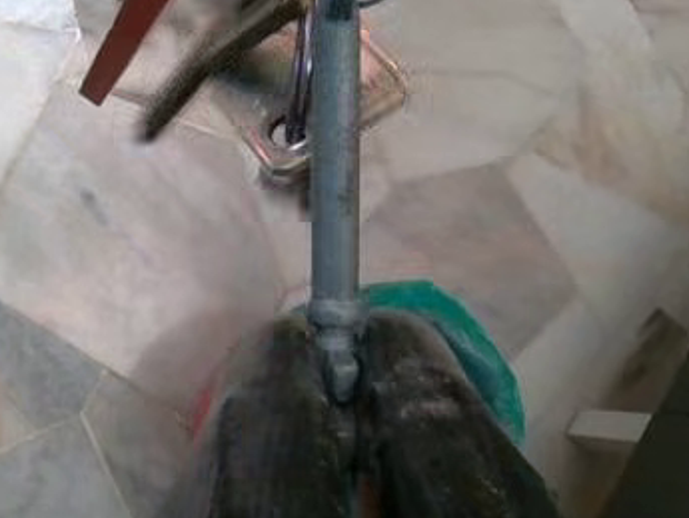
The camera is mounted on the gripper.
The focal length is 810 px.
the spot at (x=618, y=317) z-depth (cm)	100.4
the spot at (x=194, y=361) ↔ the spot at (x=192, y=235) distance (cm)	13.0
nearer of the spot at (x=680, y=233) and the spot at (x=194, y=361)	spot at (x=194, y=361)
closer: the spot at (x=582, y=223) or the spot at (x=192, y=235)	spot at (x=192, y=235)
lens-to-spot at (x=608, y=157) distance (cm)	102.8
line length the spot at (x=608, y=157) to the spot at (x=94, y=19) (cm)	63.0
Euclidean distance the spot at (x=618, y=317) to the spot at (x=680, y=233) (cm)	14.9
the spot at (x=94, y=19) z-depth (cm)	82.2
